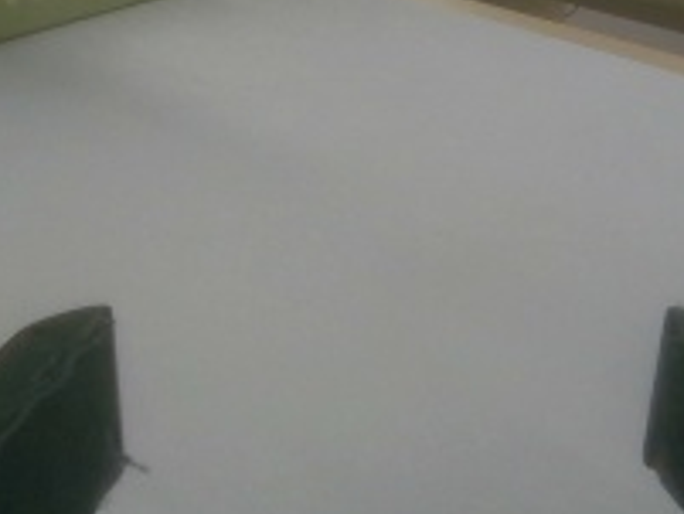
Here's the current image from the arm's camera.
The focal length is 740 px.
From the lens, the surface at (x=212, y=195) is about 11.0 inches away.
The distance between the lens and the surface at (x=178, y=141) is 12.4 inches.
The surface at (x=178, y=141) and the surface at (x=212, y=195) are 1.9 inches apart.
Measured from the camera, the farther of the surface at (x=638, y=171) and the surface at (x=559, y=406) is the surface at (x=638, y=171).
